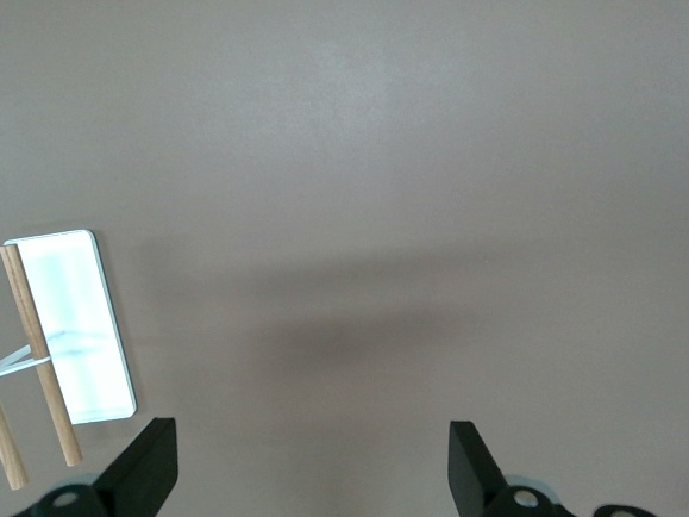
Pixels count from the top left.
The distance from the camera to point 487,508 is 11 centimetres.
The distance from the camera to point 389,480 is 61 centimetres.
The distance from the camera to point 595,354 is 57 centimetres.
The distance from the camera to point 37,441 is 61 centimetres.
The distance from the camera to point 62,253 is 54 centimetres.
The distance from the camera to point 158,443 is 14 centimetres.
